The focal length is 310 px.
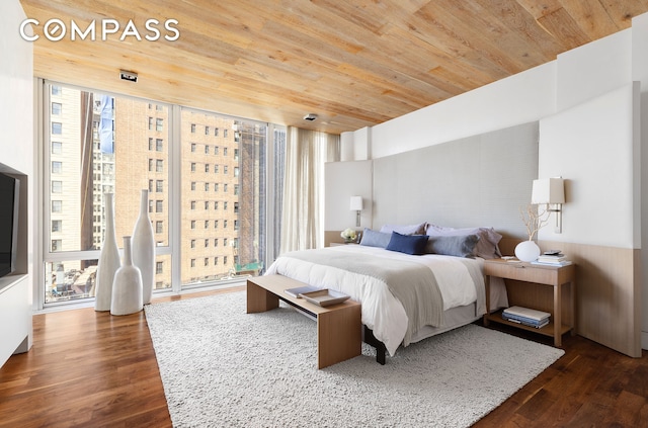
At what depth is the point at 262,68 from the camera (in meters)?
3.19

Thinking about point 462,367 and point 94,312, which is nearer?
point 462,367

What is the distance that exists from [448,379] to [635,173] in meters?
2.05

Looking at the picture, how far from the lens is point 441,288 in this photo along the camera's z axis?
8.45 feet

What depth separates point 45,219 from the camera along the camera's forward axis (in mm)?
3514

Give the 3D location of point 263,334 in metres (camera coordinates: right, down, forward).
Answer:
(-0.53, 1.07, 2.75)

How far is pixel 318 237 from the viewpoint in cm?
552

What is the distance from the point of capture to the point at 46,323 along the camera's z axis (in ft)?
10.1

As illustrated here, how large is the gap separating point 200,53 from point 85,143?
2.04 metres

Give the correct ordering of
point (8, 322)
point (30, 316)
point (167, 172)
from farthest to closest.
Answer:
point (167, 172) > point (30, 316) > point (8, 322)

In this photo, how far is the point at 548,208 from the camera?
9.59 feet

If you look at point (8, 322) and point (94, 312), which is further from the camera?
point (94, 312)

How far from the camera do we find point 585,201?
8.60 feet

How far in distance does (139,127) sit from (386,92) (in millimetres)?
3231

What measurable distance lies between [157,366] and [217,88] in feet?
9.81

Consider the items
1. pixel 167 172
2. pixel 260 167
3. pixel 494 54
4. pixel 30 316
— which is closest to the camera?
pixel 30 316

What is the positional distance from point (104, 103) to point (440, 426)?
473 cm

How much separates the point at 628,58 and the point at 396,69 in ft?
6.18

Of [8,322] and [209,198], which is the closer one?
[8,322]

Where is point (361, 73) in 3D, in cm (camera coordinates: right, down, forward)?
(41, -151, 332)

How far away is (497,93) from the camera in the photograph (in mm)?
3551

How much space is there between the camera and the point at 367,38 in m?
2.67

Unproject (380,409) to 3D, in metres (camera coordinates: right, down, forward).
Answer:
(0.31, 1.07, 1.69)
